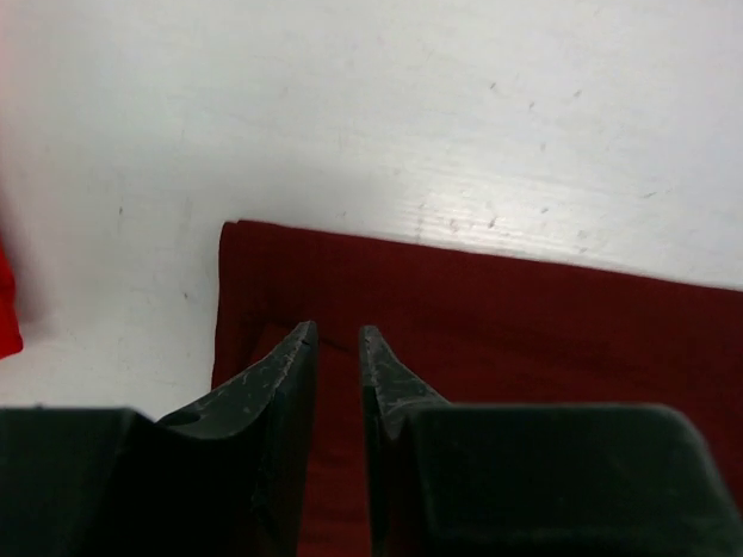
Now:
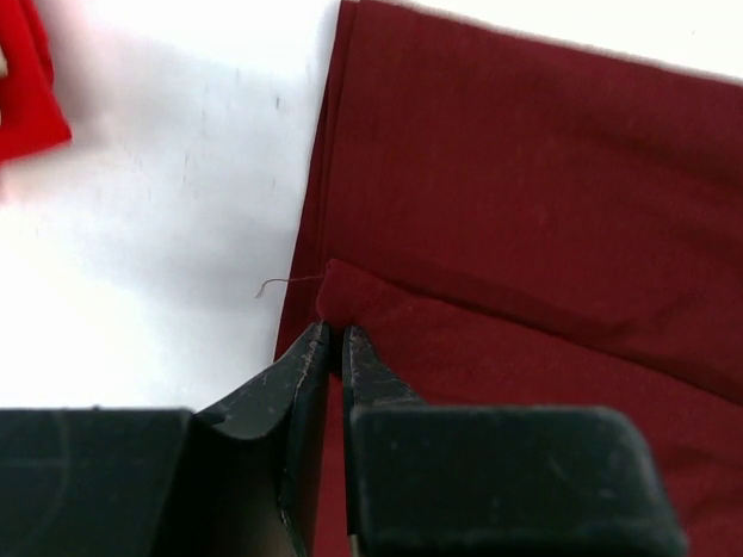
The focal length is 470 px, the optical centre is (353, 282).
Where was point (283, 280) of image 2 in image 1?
hidden
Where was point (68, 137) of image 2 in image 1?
[20, 349]
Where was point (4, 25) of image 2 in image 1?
out of view
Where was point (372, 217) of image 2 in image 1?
hidden
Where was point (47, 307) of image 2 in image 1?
hidden
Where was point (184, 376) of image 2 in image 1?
hidden
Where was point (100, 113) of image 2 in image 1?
[51, 312]
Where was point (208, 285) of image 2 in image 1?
hidden
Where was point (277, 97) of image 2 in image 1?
[185, 292]
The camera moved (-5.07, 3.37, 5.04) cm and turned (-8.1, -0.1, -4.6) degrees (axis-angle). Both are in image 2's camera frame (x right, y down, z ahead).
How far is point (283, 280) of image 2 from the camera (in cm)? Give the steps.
Match in image 1: hidden, so can't triangulate
Depth by eye ~ 18.7 cm
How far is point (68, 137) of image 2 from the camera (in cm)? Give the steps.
Match in image 1: (20, 349)
Lens distortion: small
Without the rotation = (20, 349) rotated by (8.1, 0.1, 4.6) degrees = (22, 256)
Shift in y = 256 - 137 = 119 px
Pixels from centre = 256 - 282 = -26 px
Depth = (focal length * move down - pixels from centre * move ahead) / shift = (470 * 3.37 - (-26) * 5.04) / 119 = (1583.9 - (-131.04)) / 119 = 1714.94 / 119 = 14.4 cm
